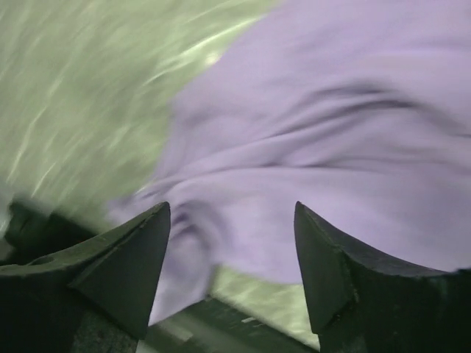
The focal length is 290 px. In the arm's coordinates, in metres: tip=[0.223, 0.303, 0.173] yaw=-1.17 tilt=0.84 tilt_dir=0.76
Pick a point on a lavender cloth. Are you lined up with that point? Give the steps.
Lavender cloth: at (334, 109)
Where the gripper would land if lowered vertically: (296, 177)
Gap right in the image ≈ 0.036 m
Gap up in the image ≈ 0.067 m
Image right, in the arm's axes = (cos(yaw), sin(yaw)) = (cos(-1.17), sin(-1.17)) = (0.390, -0.921)
Image up, in the arm's axes = (-sin(yaw), cos(yaw)) = (0.921, 0.390)
Move = gap right * image right + gap up * image up = 0.036 * (0.390, -0.921) + 0.067 * (0.921, 0.390) = (0.076, -0.007) m
Target = tip + move = (0.223, 0.303) + (0.076, -0.007) = (0.299, 0.296) m
Distance to move = sqrt(0.076^2 + (-0.007)^2) = 0.076 m
Lined up (within 0.02 m)? 0.076 >= 0.02, so no
